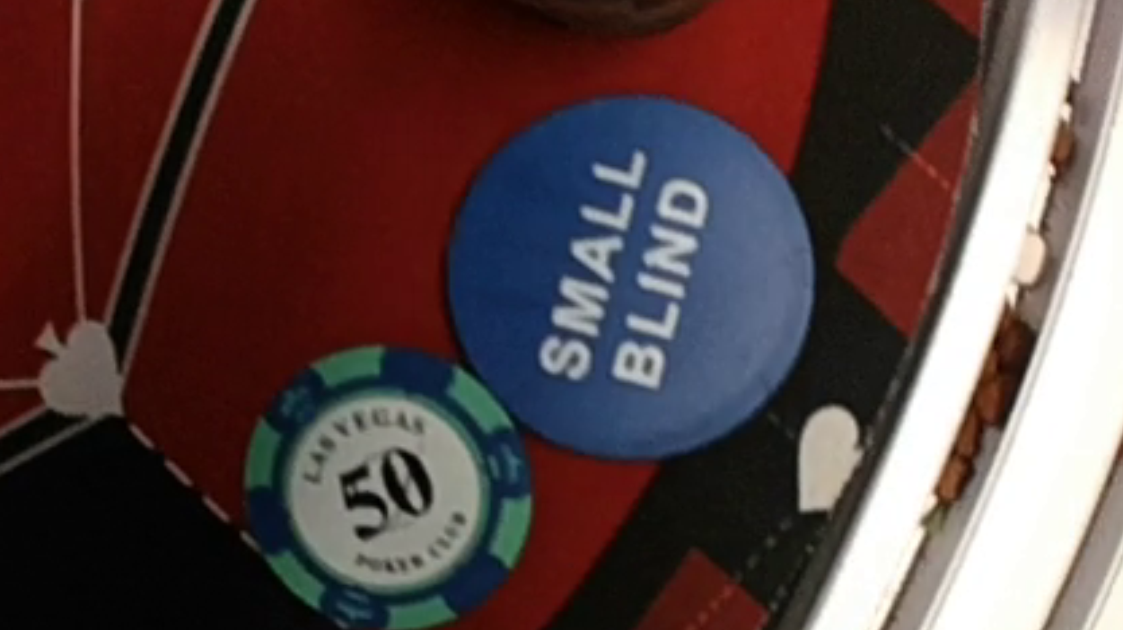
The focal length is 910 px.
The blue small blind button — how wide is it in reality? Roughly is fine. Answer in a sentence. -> For the blue small blind button, the width is 5 centimeters.
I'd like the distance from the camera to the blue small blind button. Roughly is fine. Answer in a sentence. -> Relative to the camera, the blue small blind button sits at a depth of 12 centimeters.
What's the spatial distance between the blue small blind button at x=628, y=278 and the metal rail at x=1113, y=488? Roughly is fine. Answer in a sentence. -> The straight-line distance between the blue small blind button and the metal rail is 9 centimeters.
